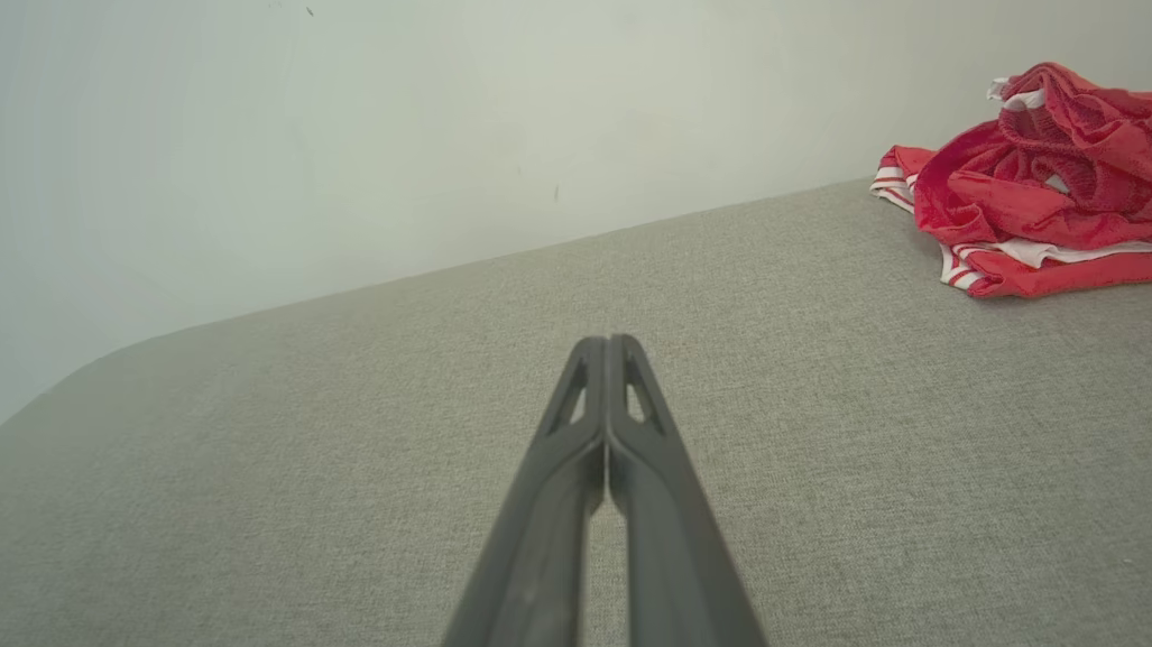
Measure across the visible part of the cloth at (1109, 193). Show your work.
Actual size ≈ 9.9 cm
Opposite edges: (1099, 88), (1119, 283)
Size in pixels = √((1119 - 1099)² + (283 - 88)²) = 196 px
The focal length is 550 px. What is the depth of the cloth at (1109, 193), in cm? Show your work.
Distance from the camera = focal length · actual size / size in pixels = 550 · 9.9 / 196 = 27.8 cm
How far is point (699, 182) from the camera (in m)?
0.614
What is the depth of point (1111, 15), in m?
0.502
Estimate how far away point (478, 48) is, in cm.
55.5
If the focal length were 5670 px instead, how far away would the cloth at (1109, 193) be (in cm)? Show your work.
Distance from the camera = focal length · actual size / size in pixels = 5670 · 9.9 / 196 = 286.4 cm
